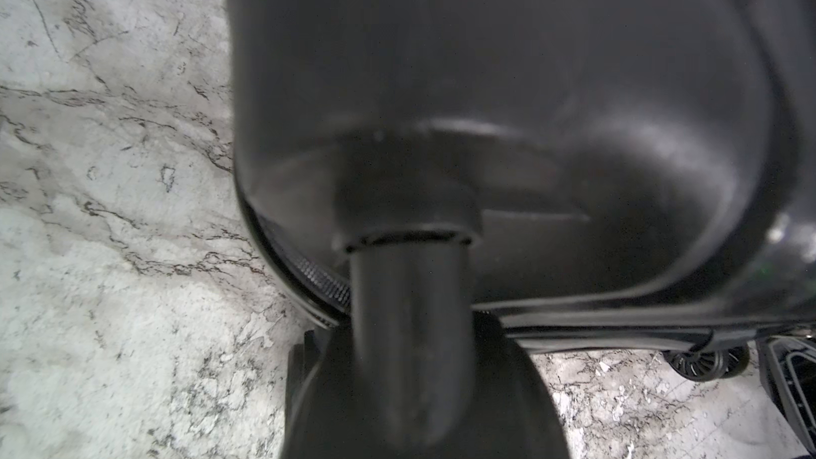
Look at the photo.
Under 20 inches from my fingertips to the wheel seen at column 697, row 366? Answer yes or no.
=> yes
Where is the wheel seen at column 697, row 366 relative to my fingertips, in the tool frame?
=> 9.2 inches right, then 5.7 inches down, then 5.5 inches forward
